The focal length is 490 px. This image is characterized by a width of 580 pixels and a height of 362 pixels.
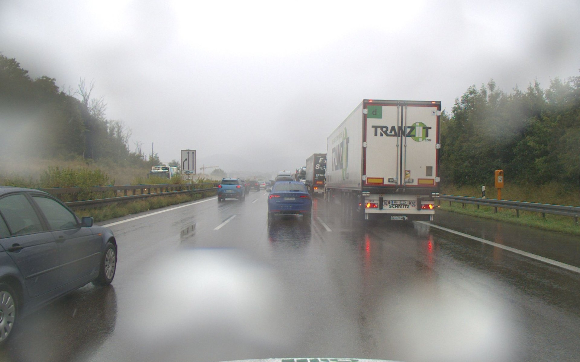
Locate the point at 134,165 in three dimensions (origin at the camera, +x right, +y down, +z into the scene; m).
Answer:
(-13.27, -0.97, 40.33)

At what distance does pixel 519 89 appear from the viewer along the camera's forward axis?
28569 millimetres

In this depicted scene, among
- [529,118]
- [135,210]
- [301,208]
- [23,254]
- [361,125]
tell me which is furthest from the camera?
[529,118]

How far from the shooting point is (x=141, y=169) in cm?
4054

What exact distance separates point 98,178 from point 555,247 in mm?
17033

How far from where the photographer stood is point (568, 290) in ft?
22.9

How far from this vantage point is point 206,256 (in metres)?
41.3

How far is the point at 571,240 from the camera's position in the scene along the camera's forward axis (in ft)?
50.8

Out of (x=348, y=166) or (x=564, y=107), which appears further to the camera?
(x=564, y=107)

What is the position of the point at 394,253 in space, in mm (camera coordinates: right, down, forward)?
(8216, 5909, 39970)

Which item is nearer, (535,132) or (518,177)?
(535,132)

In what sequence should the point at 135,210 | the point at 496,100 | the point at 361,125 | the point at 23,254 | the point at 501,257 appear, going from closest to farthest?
the point at 23,254 < the point at 361,125 < the point at 135,210 < the point at 501,257 < the point at 496,100

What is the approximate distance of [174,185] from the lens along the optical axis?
4128cm

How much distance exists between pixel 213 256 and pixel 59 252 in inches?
1450

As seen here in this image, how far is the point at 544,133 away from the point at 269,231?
15.6 meters

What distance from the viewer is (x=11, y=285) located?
4.18 meters

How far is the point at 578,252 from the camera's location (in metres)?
15.5

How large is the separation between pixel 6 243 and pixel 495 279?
6646 millimetres

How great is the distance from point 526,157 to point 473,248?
14586 millimetres

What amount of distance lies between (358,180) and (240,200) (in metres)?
19.3

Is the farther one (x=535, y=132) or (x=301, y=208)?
(x=535, y=132)

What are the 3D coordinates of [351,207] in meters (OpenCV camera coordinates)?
(1.86, 0.93, 16.02)

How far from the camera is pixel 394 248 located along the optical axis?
131ft
